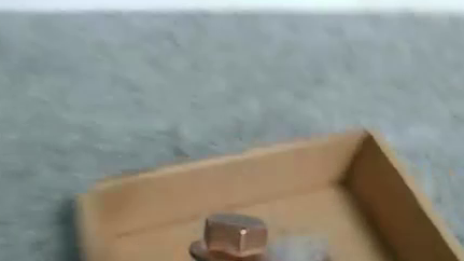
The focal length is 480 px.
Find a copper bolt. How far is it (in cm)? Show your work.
Pixel: (234, 244)
Endpoints: (203, 236), (265, 247)
Apparent size = sqrt((265 - 203)^2 + (247 - 236)^2) = 63 px
True size: about 1.6 cm
Depth = focal length * true size / apparent size = 480 * 1.6 / 63 = 12.2 cm
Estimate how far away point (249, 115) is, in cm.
31.6
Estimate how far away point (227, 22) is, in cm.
38.4
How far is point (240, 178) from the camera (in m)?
0.248
